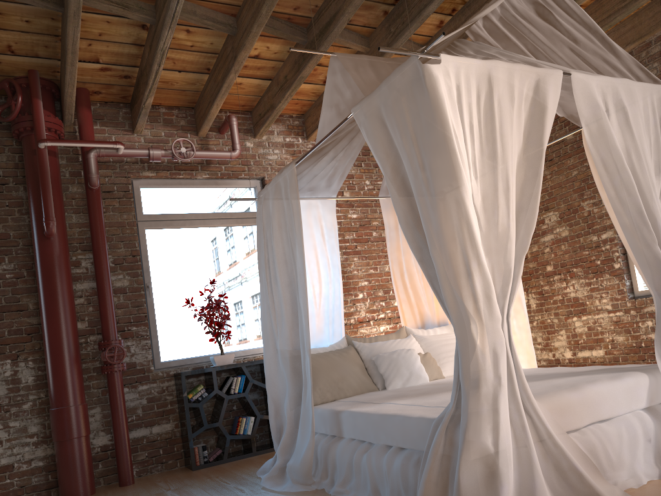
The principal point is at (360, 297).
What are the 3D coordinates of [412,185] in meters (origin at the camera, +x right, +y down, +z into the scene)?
(0.25, -0.52, 2.66)

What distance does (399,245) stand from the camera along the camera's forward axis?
4.97 meters

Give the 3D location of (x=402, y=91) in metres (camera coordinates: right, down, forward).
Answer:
(0.20, -0.95, 2.62)

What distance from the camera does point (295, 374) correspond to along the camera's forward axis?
3.99 m

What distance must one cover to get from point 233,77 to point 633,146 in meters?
3.10

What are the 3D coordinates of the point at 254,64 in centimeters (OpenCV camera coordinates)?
(-92, -204, 499)

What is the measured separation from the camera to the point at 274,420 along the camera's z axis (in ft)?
13.9

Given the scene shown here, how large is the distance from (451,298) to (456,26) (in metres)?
3.24

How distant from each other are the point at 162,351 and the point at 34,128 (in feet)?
6.93

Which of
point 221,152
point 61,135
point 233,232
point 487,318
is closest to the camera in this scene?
point 487,318

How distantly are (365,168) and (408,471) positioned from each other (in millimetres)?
4319

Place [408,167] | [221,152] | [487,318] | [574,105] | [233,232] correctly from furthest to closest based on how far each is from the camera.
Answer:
1. [233,232]
2. [221,152]
3. [574,105]
4. [408,167]
5. [487,318]

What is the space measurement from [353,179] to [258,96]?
1.38 m

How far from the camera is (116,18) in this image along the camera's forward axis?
4091 mm

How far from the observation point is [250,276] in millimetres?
5733

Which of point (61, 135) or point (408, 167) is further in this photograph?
point (61, 135)

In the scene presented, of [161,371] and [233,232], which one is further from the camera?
[233,232]

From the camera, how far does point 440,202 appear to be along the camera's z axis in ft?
8.16

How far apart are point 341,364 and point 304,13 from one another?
2.72 metres

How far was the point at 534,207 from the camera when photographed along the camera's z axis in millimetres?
2640

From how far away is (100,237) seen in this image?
189 inches

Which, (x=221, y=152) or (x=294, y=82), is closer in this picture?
(x=294, y=82)

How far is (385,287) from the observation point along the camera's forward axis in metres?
6.37
